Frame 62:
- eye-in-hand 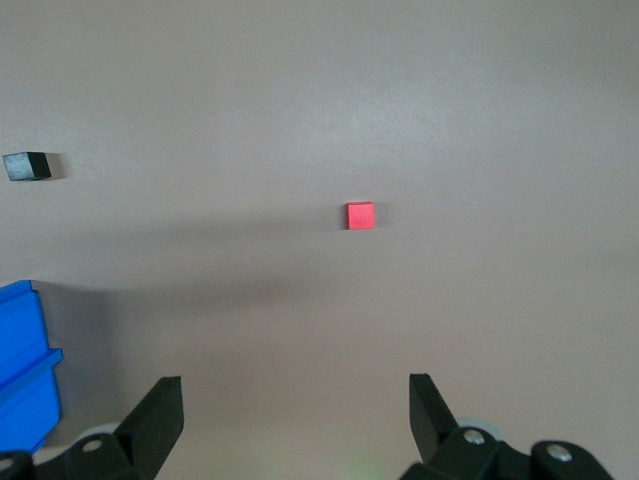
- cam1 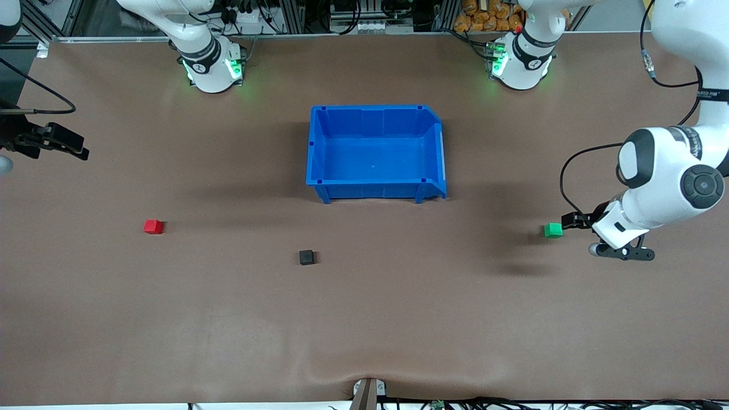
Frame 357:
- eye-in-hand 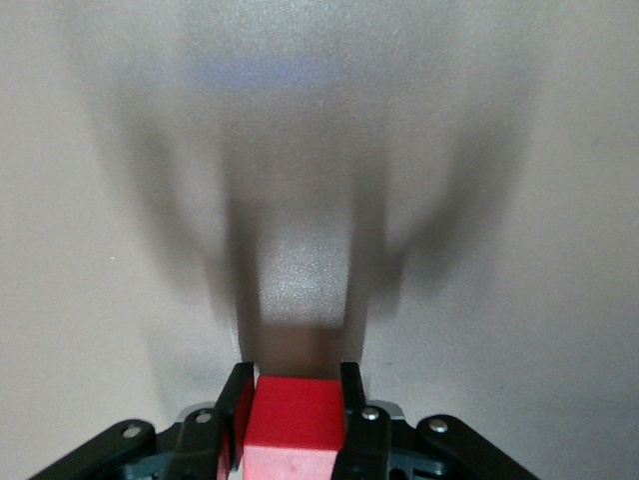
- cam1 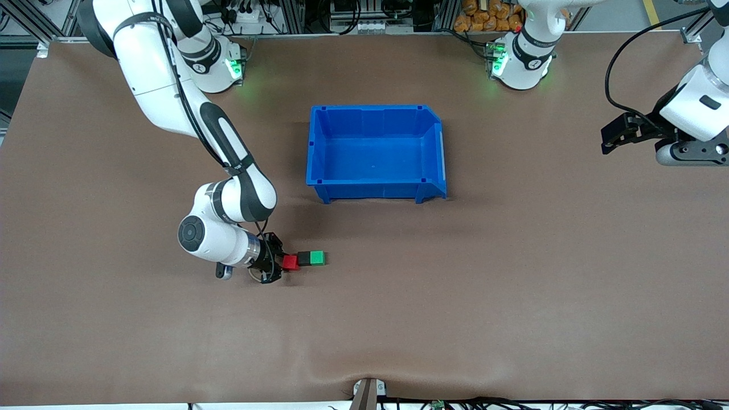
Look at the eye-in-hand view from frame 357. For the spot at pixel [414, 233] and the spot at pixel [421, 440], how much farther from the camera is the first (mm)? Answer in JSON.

{"result_mm": 34}

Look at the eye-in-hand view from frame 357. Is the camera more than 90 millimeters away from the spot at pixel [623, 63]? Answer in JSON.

{"result": true}

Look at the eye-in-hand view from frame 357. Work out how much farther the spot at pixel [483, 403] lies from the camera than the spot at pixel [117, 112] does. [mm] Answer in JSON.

{"result_mm": 54}

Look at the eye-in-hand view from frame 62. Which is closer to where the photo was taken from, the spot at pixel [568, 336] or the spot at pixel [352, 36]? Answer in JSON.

{"result": "spot at pixel [352, 36]"}

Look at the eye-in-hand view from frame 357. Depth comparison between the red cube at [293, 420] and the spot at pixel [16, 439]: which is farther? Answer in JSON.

{"result": "spot at pixel [16, 439]"}

